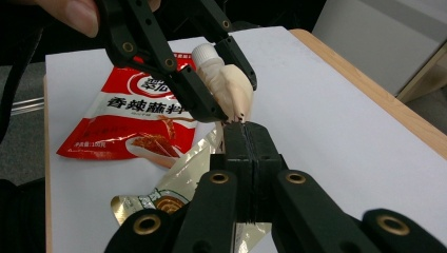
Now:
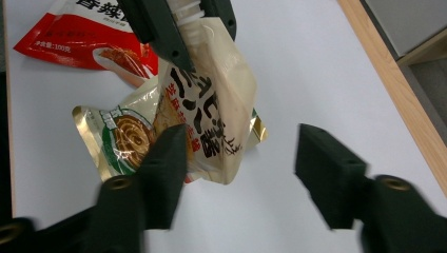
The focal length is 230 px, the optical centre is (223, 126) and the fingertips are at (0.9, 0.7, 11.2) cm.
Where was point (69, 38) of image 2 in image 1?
[103, 135]
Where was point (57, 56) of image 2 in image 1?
[94, 152]
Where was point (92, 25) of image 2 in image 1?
[122, 120]
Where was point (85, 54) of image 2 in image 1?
[119, 146]
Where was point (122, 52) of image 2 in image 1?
[152, 137]
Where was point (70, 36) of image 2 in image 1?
[104, 133]
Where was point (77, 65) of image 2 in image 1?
[112, 158]
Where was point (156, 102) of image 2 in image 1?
[190, 178]
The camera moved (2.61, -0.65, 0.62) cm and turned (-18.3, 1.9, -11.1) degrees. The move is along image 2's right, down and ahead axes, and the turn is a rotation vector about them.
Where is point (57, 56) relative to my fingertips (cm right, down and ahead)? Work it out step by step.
Match in image 1: (94, 152)
Lens distortion: small
With the camera's turn undone = (94, 152) rotated by (18.3, -1.9, 11.1) degrees = (84, 50)
Parallax in x = 84 - 57 = 27 px
Pixels from centre = 84 - 223 = -139 px
Depth = (focal length * move right - pixels from centre * move ahead) / parallax = (230 * 2.61 - (-139) * 0.62) / 27 = (600.3 - (-86.18)) / 27 = 686.48 / 27 = 25.4 cm
Right of the camera ≈ -18.5 cm
Down from the camera ≈ -7.8 cm
From the fingertips = (right, down, depth) - fingertips = (-18.5, -7.8, 25.4) - (0.9, 0.7, 11.2) = (-19.4, -8.5, 14.2) cm
Between the fingers? no
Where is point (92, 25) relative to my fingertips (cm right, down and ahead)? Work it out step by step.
Match in image 1: (122, 120)
Lens distortion: small, but the parallax is too slight for a reliable depth
Depth by eye ≈ 26.4 cm
Right of the camera ≈ -15.2 cm
Down from the camera ≈ -11.7 cm
From the fingertips = (right, down, depth) - fingertips = (-15.2, -11.7, 26.4) - (0.9, 0.7, 11.2) = (-16.1, -12.4, 15.2) cm
Between the fingers? no
